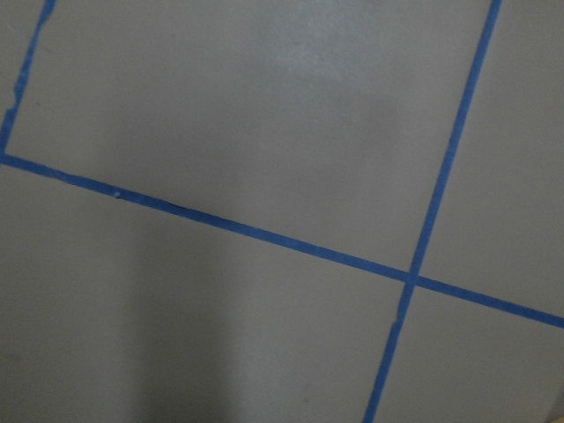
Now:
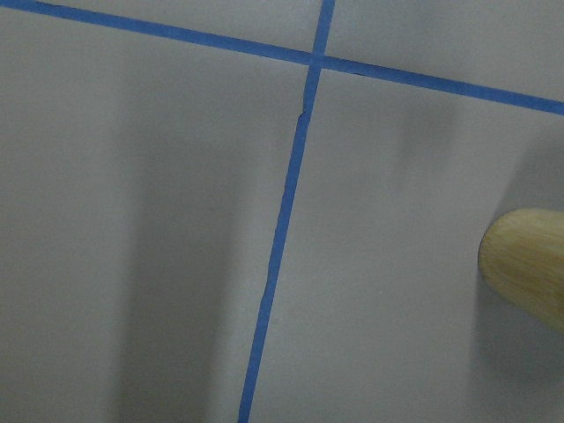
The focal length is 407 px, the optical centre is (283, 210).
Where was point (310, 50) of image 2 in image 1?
[407, 269]
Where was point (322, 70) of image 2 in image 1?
[416, 288]
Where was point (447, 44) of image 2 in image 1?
[517, 276]
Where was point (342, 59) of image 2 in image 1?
[432, 280]
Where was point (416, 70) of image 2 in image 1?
[492, 294]
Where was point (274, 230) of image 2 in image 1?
out of view
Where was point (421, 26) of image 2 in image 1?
[498, 260]
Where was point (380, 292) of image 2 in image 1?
out of view
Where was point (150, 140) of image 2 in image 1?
[257, 335]
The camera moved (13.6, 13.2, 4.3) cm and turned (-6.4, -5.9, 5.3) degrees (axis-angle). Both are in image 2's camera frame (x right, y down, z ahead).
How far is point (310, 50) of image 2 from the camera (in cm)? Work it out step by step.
Same point in image 1: (407, 269)
Lens distortion: small
With the camera's turn undone = (407, 269) rotated by (6.4, 5.9, -5.3) degrees = (456, 211)
Shift in y = 211 − 50 = 161 px
Pixels from centre = 211 − 210 = 1 px
Depth = (focal length × move down − pixels from centre × move ahead) ÷ shift = (407 × 13.2 − 1 × 4.3) ÷ 161 = (5372.4 − 4.3) ÷ 161 = 5368.1 ÷ 161 = 33.3 cm
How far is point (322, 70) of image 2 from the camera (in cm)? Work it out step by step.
Same point in image 1: (416, 288)
Lens distortion: small
With the camera's turn undone = (416, 288) rotated by (6.4, 5.9, -5.3) degrees = (467, 229)
Shift in y = 229 − 70 = 159 px
Pixels from centre = 229 − 210 = 19 px
Depth = (focal length × move down − pixels from centre × move ahead) ÷ shift = (407 × 13.2 − 19 × 4.3) ÷ 159 = (5372.4 − 81.7) ÷ 159 = 5290.7 ÷ 159 = 33.3 cm
